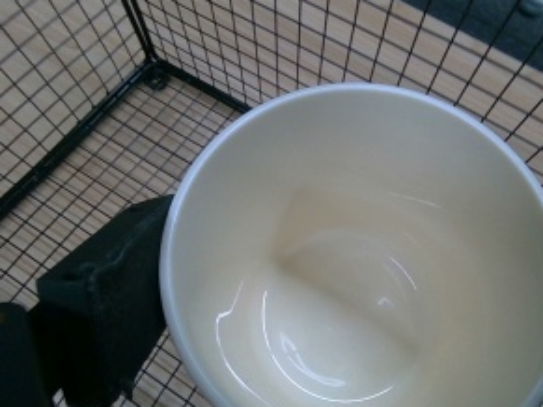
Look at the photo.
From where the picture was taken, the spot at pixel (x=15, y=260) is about 23.1 centimetres away.
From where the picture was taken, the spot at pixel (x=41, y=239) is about 23.5 centimetres away.
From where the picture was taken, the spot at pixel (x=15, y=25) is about 29.4 centimetres away.
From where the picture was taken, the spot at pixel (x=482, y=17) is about 94.5 centimetres away.
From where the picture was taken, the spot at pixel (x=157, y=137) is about 26.0 centimetres away.
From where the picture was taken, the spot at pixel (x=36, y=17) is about 29.7 centimetres away.
